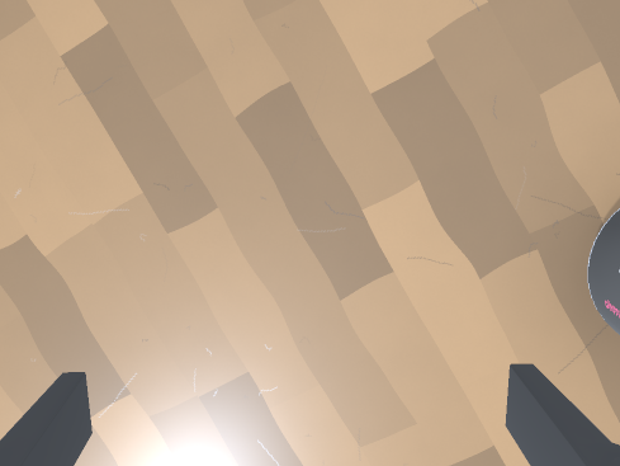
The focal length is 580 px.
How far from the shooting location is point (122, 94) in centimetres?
23.4

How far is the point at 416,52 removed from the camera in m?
0.22

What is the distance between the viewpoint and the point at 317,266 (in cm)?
24.3

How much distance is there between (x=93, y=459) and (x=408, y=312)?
0.528 ft

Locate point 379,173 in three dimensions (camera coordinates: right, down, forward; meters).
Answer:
(0.028, -0.024, 0.233)

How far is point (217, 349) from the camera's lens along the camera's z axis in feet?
0.83

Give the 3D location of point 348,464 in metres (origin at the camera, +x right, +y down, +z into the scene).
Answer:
(0.017, 0.102, 0.260)

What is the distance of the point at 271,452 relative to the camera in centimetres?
26.2

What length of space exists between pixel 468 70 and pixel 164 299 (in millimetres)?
157

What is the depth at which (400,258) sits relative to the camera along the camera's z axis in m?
0.24

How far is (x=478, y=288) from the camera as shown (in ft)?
0.79

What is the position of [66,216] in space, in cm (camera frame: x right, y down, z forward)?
(-10.5, -0.7, 24.6)

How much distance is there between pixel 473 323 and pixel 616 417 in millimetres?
72

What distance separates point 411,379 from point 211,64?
15.5cm

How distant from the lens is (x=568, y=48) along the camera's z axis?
0.22 m

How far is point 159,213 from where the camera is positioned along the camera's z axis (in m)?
0.24
